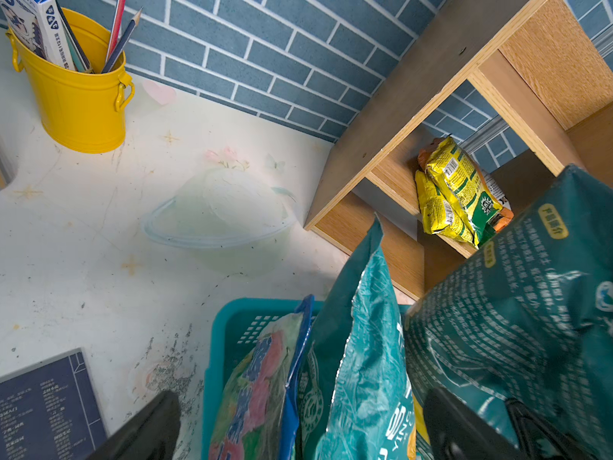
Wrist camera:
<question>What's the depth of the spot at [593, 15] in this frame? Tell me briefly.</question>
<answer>Estimated at 54.3 cm.</answer>
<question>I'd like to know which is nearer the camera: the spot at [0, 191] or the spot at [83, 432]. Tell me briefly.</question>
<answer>Looks like the spot at [83, 432].</answer>
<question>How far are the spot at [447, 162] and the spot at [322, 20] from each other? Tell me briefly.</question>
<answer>I get 31.2 cm.</answer>
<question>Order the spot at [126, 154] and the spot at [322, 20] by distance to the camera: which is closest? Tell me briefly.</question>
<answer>The spot at [126, 154] is in front.</answer>
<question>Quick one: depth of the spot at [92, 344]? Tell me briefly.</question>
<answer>27.1 cm.</answer>
